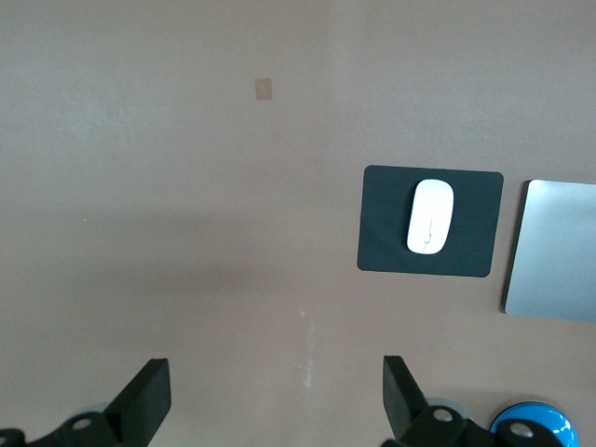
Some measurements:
Prompt: what correction lines the end effector up with the mouse? horizontal and vertical
Measure in inches. A rough figure will do.
Response: For the TCP to aim directly at the mouse, the required in-plane correction is 8 inches right and 3 inches up.

Prompt: With 20 inches more along my pointing direction, would I still be short of the mouse? Return a boolean.
Response: false

